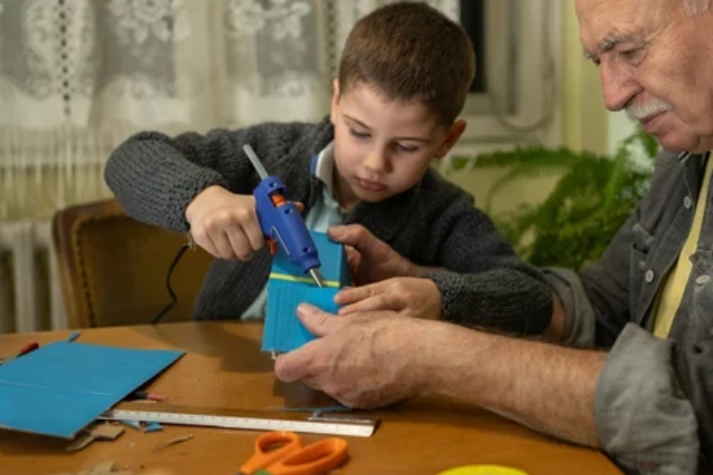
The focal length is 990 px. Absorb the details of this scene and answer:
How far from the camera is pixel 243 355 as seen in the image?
1.42 meters

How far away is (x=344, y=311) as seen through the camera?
1226 mm

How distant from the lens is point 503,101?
9.13 ft

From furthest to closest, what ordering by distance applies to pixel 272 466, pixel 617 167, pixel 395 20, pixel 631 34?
pixel 617 167
pixel 395 20
pixel 631 34
pixel 272 466

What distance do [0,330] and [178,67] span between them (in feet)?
2.63

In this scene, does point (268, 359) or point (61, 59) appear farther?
point (61, 59)

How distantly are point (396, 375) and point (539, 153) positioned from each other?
1.49 meters

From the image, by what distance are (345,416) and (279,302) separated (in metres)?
0.20

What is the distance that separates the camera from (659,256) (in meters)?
1.45

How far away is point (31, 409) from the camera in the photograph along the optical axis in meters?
1.16

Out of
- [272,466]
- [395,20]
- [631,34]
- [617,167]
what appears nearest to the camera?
[272,466]

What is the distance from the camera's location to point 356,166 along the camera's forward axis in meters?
1.57

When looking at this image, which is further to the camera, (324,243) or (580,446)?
(324,243)

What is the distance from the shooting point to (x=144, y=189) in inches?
61.8

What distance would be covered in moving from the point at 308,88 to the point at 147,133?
2.73 feet

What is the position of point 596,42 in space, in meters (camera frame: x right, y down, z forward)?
(0.32, -0.26, 1.27)

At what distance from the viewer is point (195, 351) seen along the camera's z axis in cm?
144

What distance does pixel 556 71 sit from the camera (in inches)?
108

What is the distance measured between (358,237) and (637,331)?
1.95 feet

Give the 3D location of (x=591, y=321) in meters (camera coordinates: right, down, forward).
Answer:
(0.37, 0.13, 1.54)

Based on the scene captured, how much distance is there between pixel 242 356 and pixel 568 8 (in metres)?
1.72

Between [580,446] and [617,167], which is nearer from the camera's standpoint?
[580,446]

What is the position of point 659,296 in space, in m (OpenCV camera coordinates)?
(0.45, 0.09, 1.43)
